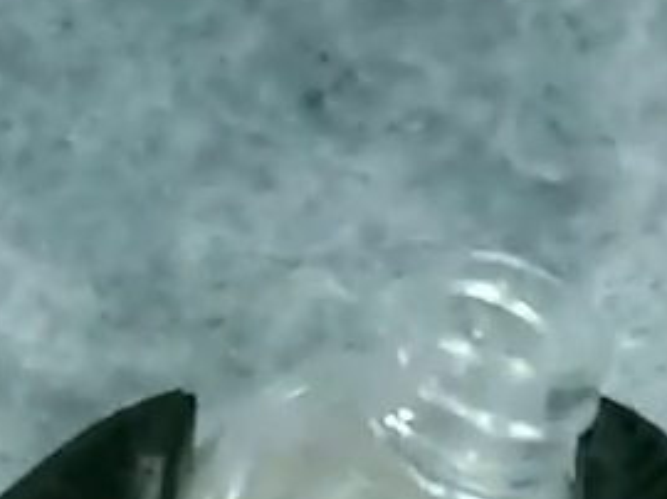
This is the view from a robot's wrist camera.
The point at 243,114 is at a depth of 12.1 cm.
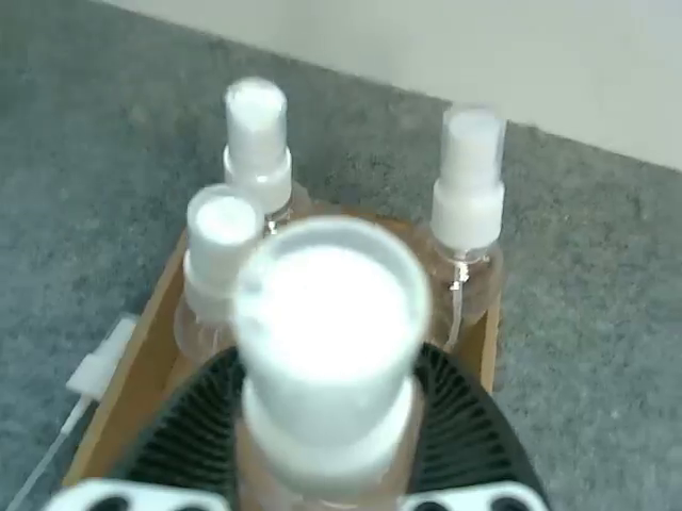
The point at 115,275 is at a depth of 26.0 cm.
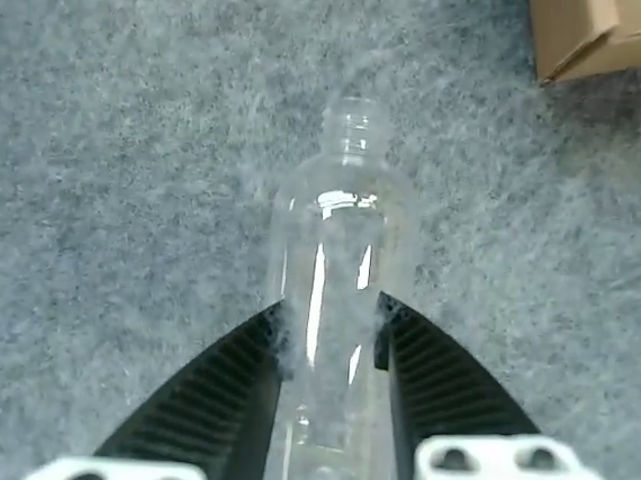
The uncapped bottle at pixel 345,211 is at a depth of 15.4 cm.
